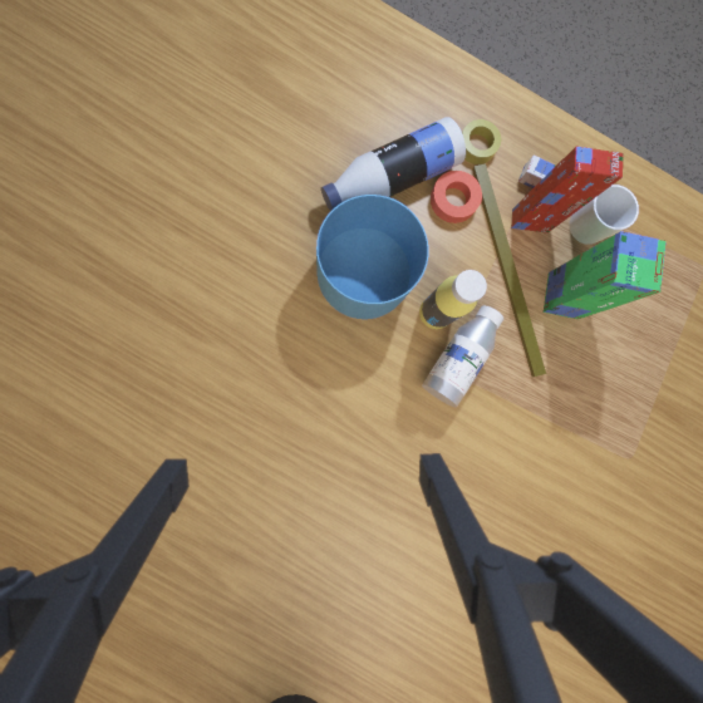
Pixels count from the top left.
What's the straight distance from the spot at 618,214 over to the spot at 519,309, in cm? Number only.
17.0
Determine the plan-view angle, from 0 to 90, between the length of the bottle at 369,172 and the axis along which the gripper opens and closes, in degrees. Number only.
26
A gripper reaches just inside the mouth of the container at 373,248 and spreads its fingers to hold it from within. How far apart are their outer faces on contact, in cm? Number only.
11.4
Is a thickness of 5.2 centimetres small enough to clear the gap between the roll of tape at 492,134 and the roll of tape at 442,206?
No
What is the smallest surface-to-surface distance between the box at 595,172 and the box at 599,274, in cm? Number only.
5.2
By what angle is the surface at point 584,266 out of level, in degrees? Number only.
90
